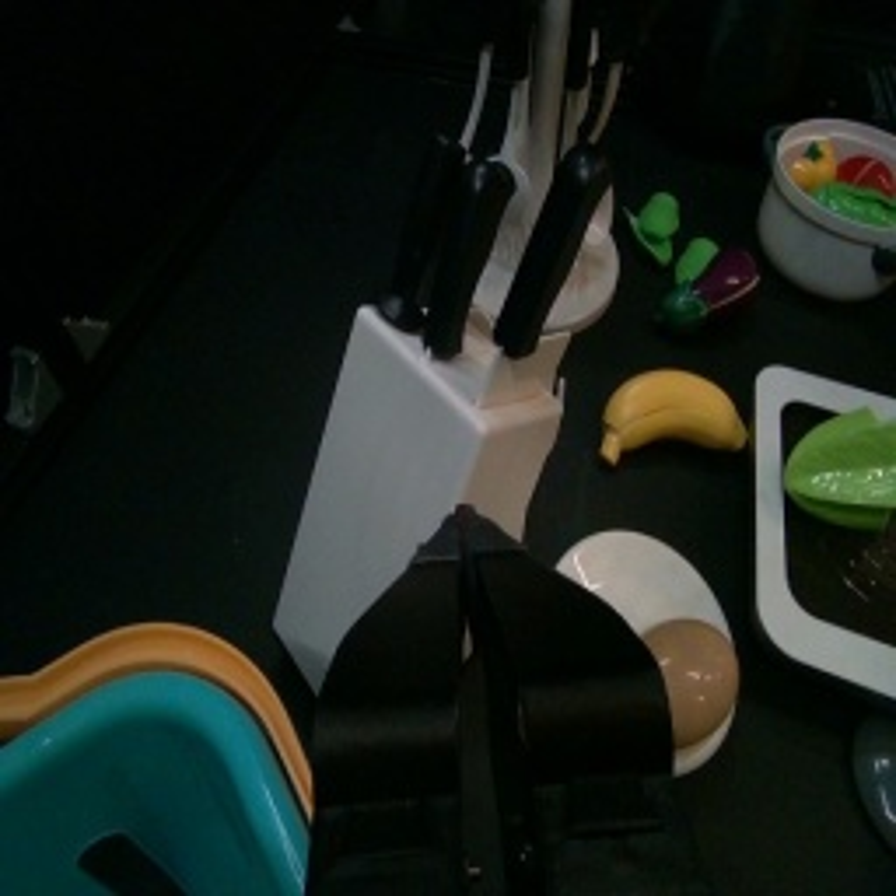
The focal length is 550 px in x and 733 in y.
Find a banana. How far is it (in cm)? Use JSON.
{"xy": [666, 404], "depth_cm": 33.6}
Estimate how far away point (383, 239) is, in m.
0.445
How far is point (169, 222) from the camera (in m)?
0.415
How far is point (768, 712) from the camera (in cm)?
27.1
